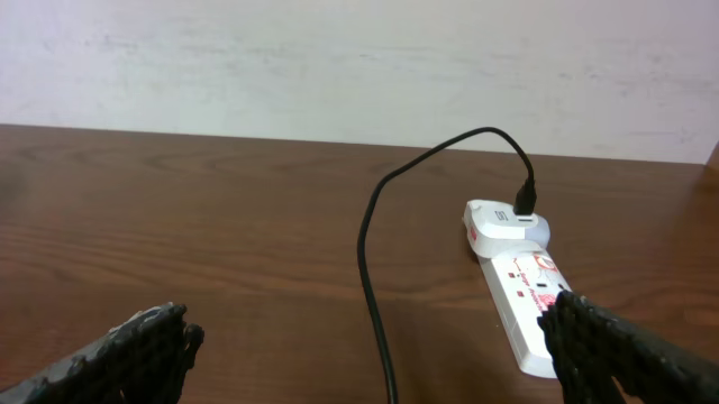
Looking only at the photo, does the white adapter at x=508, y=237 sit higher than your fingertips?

Yes

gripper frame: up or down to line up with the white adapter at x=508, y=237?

Down

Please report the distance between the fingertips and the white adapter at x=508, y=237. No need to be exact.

Around 294 millimetres

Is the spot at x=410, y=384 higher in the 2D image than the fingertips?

No

